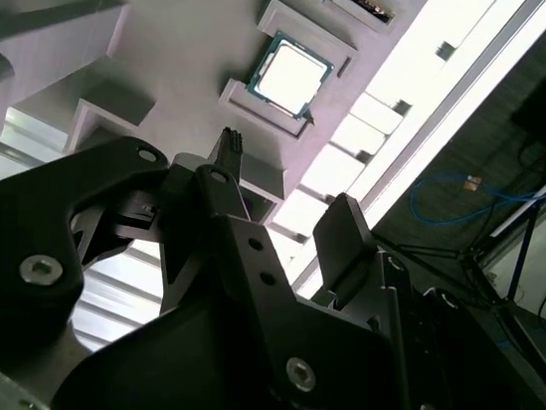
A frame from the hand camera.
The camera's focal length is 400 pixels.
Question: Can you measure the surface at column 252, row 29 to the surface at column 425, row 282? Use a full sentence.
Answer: A straight line from the surface at column 252, row 29 to the surface at column 425, row 282 would be 1410 millimetres long.

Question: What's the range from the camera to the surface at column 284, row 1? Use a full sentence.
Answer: The distance from the camera to the surface at column 284, row 1 is 216 millimetres.

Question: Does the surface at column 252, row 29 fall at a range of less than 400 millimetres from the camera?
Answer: yes

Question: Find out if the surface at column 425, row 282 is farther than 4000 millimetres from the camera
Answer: no

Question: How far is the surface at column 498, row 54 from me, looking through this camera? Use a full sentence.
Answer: The estimated depth of the surface at column 498, row 54 from the camera is 240 millimetres.

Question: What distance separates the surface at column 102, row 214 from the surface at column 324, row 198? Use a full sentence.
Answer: A straight line from the surface at column 102, row 214 to the surface at column 324, row 198 would be 210 millimetres long.

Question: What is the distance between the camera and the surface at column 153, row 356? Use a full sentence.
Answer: The distance from the camera to the surface at column 153, row 356 is 64 millimetres.

